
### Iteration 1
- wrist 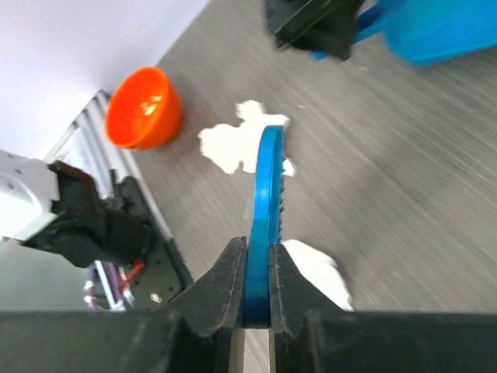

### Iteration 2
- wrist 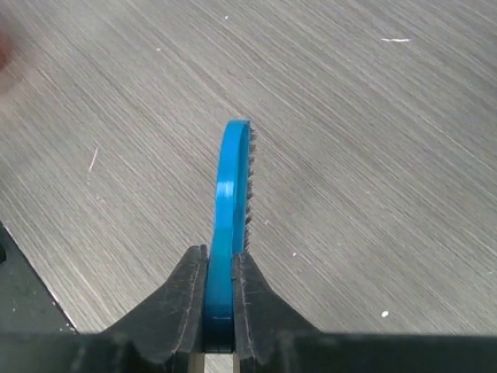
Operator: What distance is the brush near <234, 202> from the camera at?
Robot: 6.5 in.
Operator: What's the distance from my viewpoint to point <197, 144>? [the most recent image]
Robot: 15.7 in.
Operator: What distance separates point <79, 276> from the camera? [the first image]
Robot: 21.3 in.
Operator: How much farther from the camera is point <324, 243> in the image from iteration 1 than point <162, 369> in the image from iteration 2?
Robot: 11.8 in.
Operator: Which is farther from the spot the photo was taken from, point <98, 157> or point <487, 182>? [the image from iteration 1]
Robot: Point <98, 157>.
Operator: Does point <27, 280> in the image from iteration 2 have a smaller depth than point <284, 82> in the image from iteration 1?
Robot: Yes.
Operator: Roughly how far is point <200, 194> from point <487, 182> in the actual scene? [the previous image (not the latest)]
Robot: 11.7 in.
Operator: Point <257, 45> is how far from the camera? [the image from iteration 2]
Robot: 16.7 in.
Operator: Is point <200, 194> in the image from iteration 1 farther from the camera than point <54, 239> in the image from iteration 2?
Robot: Yes.
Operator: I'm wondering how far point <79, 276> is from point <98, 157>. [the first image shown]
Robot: 7.3 in.
